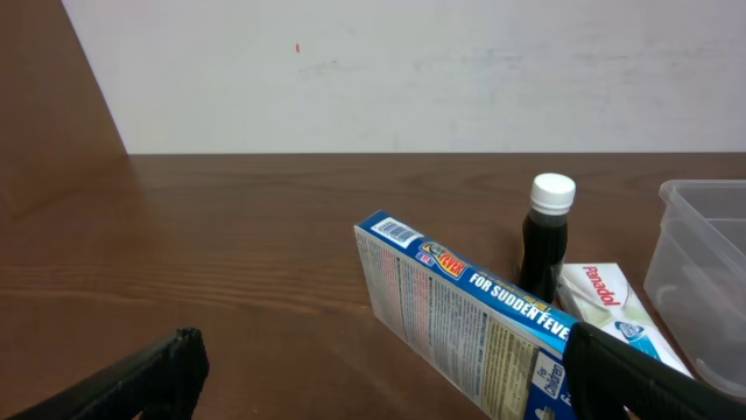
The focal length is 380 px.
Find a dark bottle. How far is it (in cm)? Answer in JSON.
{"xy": [553, 190], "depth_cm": 27.1}
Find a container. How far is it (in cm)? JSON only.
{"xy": [695, 281], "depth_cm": 25.9}
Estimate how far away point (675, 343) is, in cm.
28.2
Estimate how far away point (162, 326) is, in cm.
32.9
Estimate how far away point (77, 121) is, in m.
0.583
